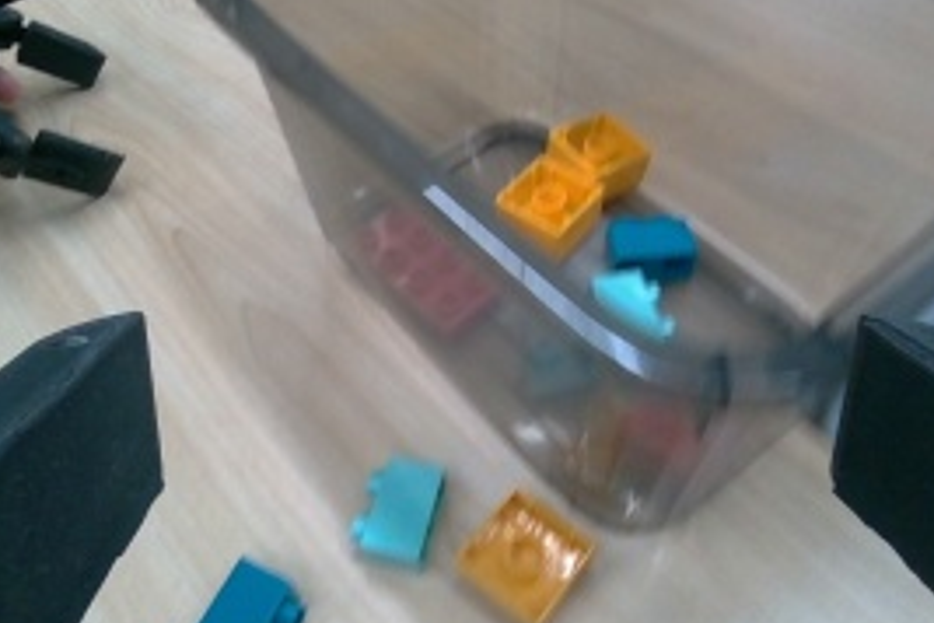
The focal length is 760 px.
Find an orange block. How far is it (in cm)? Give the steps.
Pixel: (522, 558)
Endpoints: (483, 526), (567, 589)
Apparent span = √((567 - 483)² + (589 - 526)²) = 105 px
Real span ≈ 3.1 cm
Distance from the camera = focal length × real span / apparent span = 760 × 3.1 / 105 = 22.4 cm
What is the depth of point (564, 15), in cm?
32.9
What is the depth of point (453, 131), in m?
0.368
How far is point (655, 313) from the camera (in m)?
0.289
